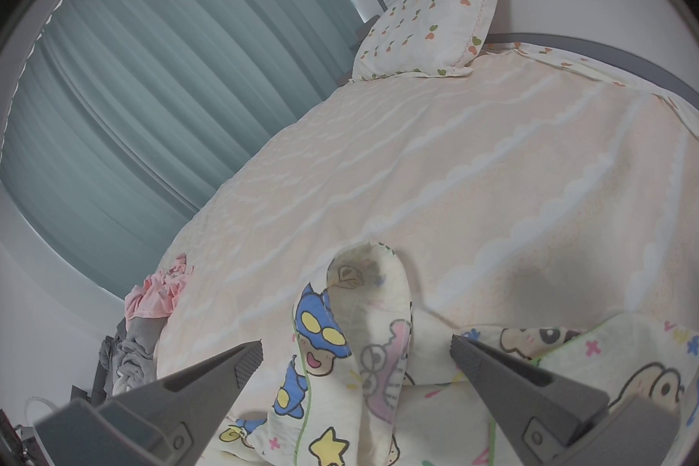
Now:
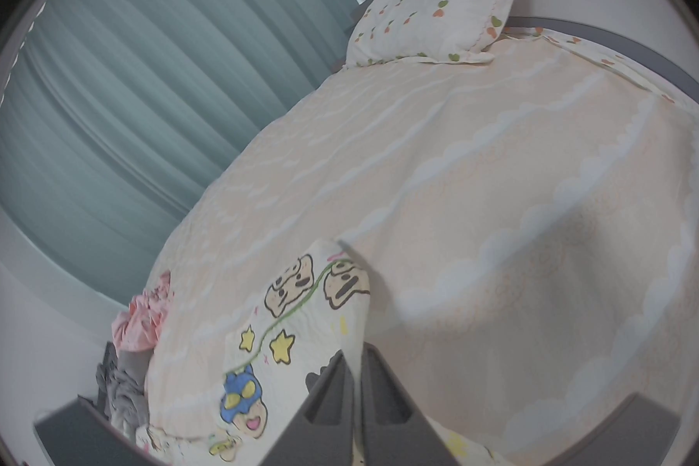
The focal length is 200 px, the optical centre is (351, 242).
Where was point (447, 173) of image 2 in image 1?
[426, 145]
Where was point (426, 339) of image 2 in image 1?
[413, 224]
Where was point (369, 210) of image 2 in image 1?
[375, 171]
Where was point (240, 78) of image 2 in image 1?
[254, 87]
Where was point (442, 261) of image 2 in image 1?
[421, 187]
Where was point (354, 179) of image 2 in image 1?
[364, 157]
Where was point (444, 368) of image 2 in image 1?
[426, 236]
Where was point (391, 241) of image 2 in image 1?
[390, 183]
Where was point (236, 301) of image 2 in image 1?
[268, 246]
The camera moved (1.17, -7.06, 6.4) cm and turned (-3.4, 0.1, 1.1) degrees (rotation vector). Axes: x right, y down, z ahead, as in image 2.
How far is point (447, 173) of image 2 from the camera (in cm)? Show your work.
Same point in image 1: (426, 145)
Lens distortion: too large to triangulate
Estimated depth ~ 13.1 cm
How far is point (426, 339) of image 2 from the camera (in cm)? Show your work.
Same point in image 1: (413, 224)
Lens distortion: too large to triangulate
Estimated depth ~ 8.8 cm
